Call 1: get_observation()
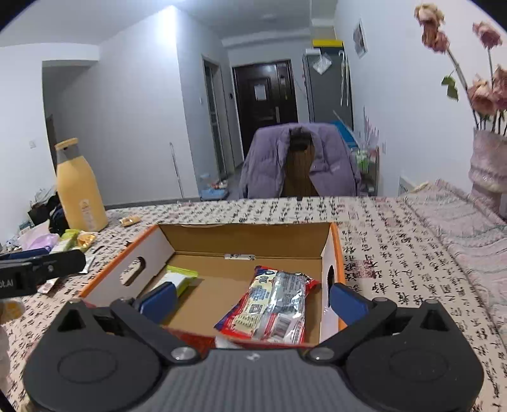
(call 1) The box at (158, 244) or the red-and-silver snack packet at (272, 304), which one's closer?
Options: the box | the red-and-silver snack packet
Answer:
the red-and-silver snack packet
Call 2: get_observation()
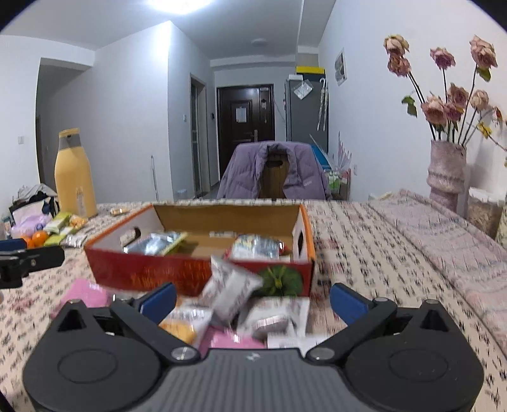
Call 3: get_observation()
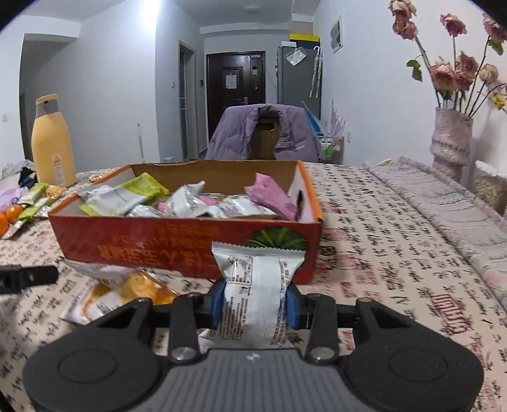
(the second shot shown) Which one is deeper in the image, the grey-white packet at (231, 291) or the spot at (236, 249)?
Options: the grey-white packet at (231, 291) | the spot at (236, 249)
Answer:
the spot at (236, 249)
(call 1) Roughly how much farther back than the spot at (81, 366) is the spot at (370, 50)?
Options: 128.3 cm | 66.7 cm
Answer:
128.3 cm
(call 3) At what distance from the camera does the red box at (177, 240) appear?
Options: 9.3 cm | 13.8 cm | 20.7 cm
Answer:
20.7 cm
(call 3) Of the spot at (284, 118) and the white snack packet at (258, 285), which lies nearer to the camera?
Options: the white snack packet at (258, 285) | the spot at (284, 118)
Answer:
the white snack packet at (258, 285)
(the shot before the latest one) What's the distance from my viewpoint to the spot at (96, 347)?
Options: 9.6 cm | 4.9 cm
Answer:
4.9 cm
